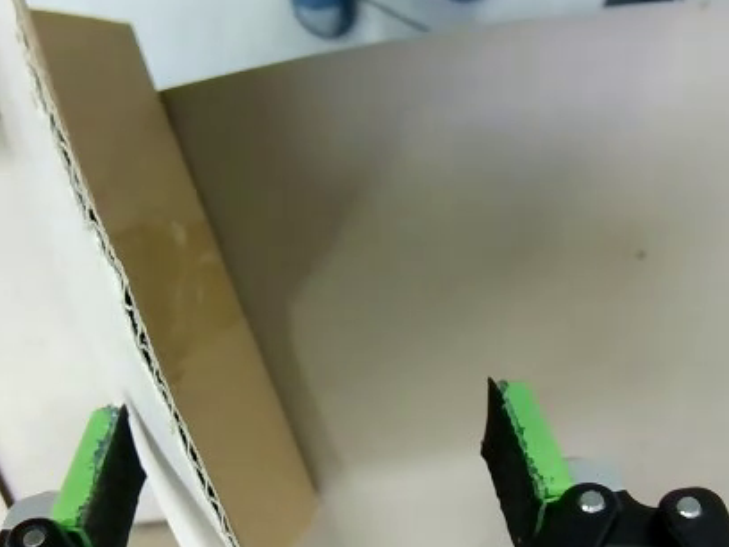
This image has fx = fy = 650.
Euclidean distance the surface at (x=672, y=331) to the surface at (x=653, y=176): 6.3 centimetres
farthest of the surface at (x=569, y=8) and the surface at (x=654, y=215): the surface at (x=569, y=8)
extra depth of the surface at (x=358, y=360) over the surface at (x=653, y=176): 5.0 centimetres
